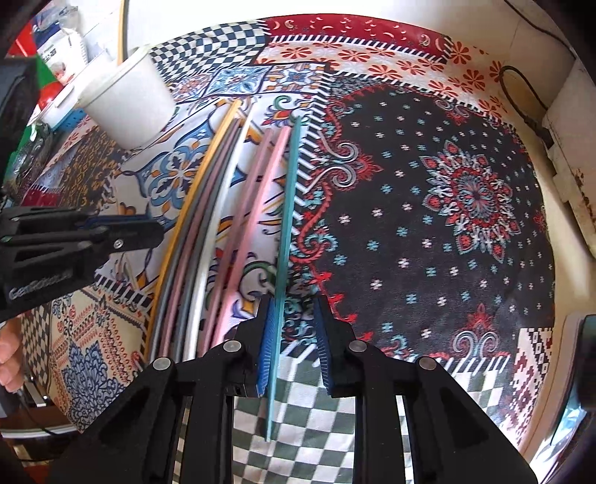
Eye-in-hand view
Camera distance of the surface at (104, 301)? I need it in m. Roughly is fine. approx. 0.14 metres
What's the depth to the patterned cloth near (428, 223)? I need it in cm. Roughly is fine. approx. 13 centimetres
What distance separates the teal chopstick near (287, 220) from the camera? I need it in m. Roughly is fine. approx. 0.14 metres
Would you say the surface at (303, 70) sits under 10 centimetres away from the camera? no
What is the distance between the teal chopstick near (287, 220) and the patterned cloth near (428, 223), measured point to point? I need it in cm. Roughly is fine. approx. 10 centimetres
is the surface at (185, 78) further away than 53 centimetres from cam no
